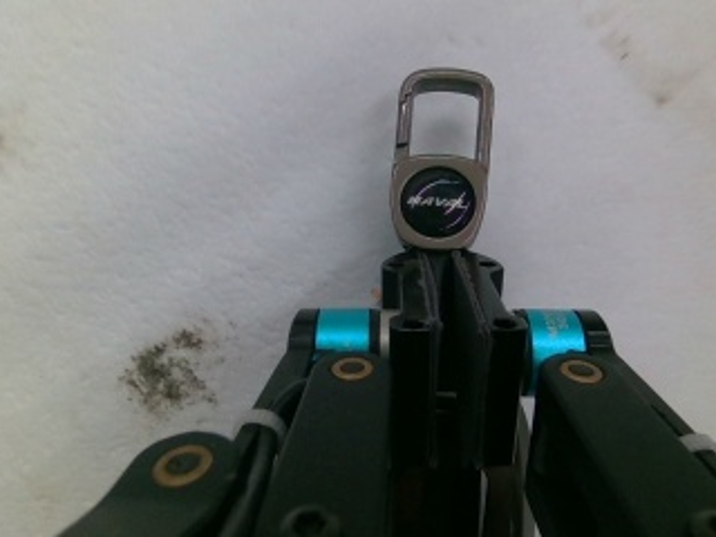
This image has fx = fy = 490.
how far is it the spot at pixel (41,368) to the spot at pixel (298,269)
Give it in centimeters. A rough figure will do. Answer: 7
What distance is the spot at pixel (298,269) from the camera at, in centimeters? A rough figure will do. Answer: 12
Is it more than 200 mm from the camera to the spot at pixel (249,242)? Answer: no
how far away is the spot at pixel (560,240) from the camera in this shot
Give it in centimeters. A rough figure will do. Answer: 12
